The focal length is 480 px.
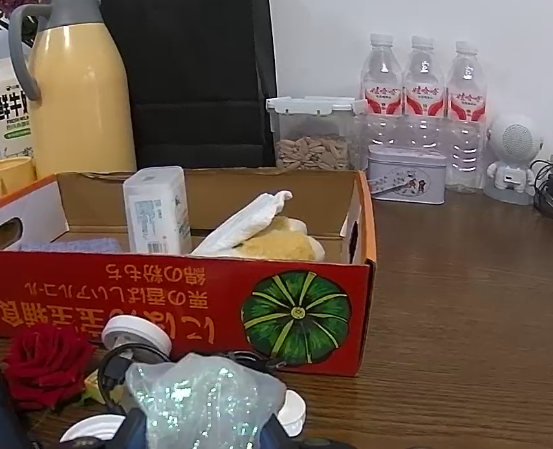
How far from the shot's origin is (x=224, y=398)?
13.2 cm

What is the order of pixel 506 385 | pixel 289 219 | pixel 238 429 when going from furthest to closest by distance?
pixel 289 219
pixel 506 385
pixel 238 429

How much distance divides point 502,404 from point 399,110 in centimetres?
51.5

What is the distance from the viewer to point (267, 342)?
0.873ft

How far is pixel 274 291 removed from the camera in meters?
0.255

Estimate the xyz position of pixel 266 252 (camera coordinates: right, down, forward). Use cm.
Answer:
(-0.7, 1.8, 30.4)

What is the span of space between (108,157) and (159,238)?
27.5cm

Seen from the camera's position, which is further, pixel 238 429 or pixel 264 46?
pixel 264 46

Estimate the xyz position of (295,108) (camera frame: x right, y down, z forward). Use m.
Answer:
(0.028, -0.153, 0.622)

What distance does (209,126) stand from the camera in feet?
2.232

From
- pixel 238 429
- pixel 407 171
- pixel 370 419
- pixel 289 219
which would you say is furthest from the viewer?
pixel 407 171

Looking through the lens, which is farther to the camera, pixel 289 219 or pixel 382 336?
pixel 289 219

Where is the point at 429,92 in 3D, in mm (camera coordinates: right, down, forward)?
(228, -198, 669)

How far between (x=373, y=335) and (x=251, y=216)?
0.374 ft

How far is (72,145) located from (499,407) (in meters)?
0.553

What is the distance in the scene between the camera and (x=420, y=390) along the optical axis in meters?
0.258

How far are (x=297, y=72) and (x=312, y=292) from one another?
1.858 ft

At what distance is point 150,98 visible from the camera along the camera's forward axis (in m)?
0.691

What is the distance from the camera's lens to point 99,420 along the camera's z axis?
7.95 inches

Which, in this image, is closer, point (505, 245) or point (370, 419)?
point (370, 419)

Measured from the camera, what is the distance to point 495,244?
0.491m

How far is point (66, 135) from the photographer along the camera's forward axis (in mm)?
571

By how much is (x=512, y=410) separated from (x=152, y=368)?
0.686 feet
